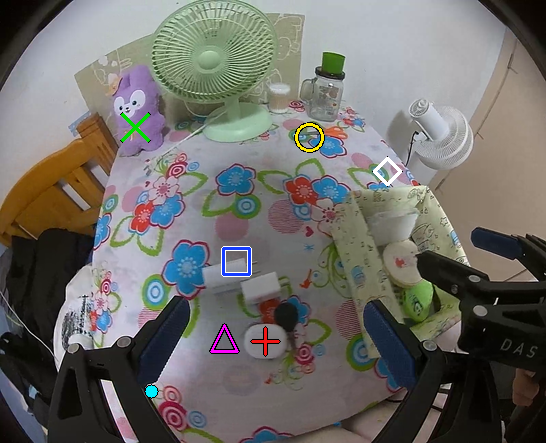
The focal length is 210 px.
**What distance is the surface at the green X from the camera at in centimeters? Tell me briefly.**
Looks like 35.8 centimetres.

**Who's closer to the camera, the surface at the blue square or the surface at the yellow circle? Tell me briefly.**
The surface at the blue square, it seems.

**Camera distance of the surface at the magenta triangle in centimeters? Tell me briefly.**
The camera is 25.3 centimetres from the surface at the magenta triangle.

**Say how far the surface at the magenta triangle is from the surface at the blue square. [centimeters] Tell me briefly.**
My estimate is 10.8 centimetres.

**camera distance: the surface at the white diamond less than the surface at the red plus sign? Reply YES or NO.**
NO

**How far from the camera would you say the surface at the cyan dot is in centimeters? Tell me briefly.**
20.5 centimetres from the camera.

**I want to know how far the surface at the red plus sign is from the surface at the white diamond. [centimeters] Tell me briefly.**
Roughly 41.2 centimetres in a straight line.

